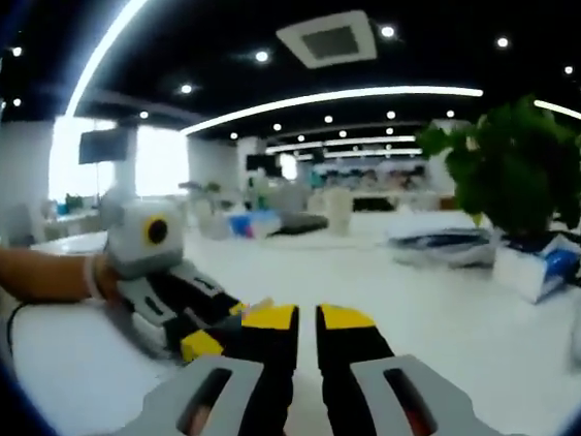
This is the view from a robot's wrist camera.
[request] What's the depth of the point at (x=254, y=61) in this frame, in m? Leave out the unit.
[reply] 2.7
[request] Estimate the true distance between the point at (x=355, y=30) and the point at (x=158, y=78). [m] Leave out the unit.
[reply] 3.1
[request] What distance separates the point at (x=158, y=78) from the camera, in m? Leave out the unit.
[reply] 2.6
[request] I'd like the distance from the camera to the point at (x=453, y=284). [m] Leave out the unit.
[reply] 0.2
